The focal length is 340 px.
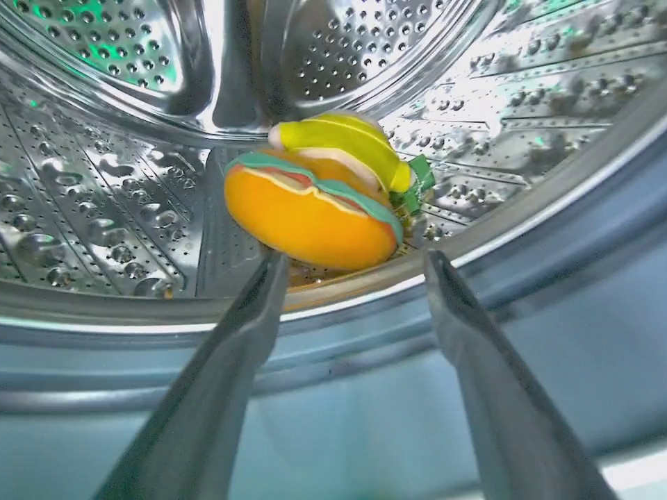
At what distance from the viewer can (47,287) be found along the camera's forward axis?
0.482ft

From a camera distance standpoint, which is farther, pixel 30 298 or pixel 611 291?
pixel 30 298

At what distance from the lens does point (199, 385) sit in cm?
6.7

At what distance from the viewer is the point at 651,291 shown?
0.100 metres

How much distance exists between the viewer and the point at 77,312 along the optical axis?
0.473 feet

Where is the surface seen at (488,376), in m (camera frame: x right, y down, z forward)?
(0.030, 0.025, 0.064)

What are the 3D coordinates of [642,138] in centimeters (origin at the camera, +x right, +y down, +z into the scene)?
(10.8, -3.9, 10.6)

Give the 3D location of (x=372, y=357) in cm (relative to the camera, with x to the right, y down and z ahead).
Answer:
(1.6, 4.6, 14.4)

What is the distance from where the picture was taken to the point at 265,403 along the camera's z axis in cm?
14.0

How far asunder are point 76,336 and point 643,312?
206 millimetres

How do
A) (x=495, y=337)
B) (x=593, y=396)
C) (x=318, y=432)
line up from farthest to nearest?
1. (x=318, y=432)
2. (x=593, y=396)
3. (x=495, y=337)

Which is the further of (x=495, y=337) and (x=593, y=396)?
(x=593, y=396)

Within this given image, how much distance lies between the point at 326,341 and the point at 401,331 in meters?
0.033

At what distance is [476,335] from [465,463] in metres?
0.071

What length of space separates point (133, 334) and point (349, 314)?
90 mm

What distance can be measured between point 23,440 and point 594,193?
21.4 cm

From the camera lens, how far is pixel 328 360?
14.8 cm

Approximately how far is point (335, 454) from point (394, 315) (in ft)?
0.190

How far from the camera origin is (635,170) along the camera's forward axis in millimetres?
108

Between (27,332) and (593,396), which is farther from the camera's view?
(27,332)

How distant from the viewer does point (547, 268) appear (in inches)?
4.94

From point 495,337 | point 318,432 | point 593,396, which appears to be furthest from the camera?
point 318,432

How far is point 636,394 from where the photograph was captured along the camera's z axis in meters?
0.096
